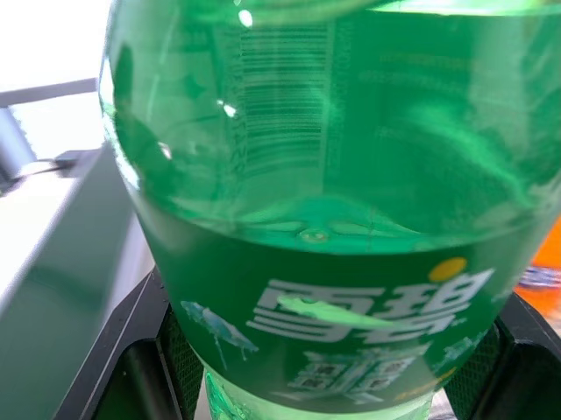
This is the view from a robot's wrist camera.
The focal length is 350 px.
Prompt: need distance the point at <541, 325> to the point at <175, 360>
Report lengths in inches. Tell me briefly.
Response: About 3 inches, straight-line.

